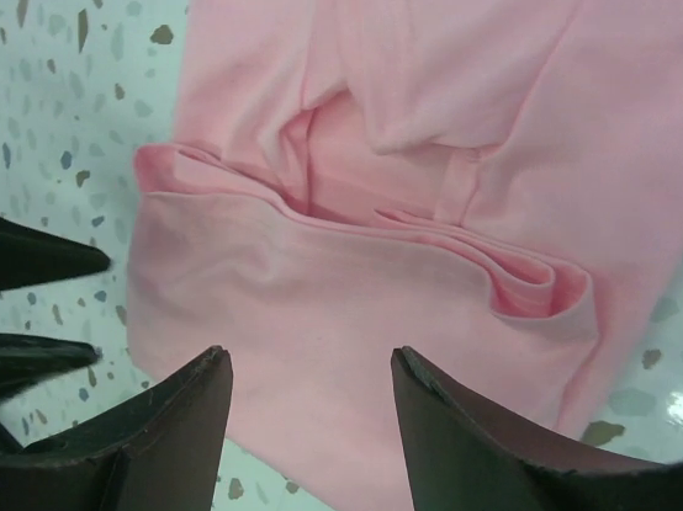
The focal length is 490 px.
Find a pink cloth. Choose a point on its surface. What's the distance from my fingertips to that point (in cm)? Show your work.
Where the fingertips would meet: pixel (309, 356), depth ~ 14.9 cm
Pink cloth: pixel (454, 176), depth ~ 19.9 cm
Ahead = object depth - fingertip depth = 19.9 - 14.9 = 5.0 cm
Right of the fingertips ~ 5.9 cm
Down from the fingertips ~ -6.8 cm
Straight-line distance = sqrt(ahead**2 + right**2 + down**2) = sqrt(5.0**2 + 5.9**2 + (-6.8)**2) = 10.3 cm
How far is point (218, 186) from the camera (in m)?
0.269
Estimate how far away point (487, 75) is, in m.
0.186
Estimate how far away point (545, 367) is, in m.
0.201
